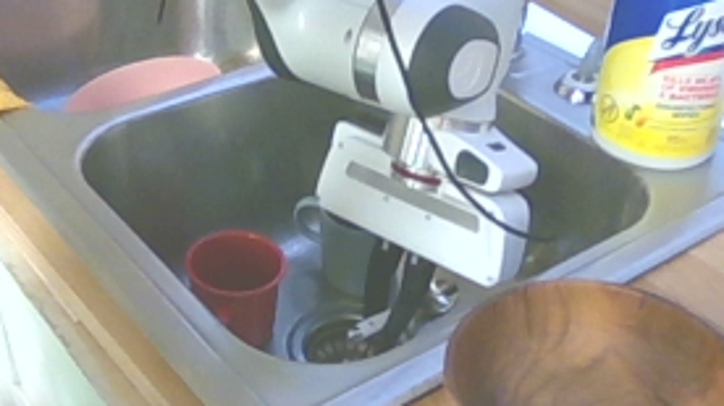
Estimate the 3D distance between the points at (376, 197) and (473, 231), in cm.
10.1
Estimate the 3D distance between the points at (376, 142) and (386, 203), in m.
0.05
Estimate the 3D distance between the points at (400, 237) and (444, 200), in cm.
5.6
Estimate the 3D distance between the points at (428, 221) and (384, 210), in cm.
4.7
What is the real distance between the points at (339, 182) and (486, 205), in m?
0.16
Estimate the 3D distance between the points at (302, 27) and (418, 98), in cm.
10.4
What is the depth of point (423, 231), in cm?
86.8
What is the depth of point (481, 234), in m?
0.83
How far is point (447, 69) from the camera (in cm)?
72.5
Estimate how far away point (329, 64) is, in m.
0.76
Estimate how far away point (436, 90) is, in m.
0.73
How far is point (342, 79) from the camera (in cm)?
76.5
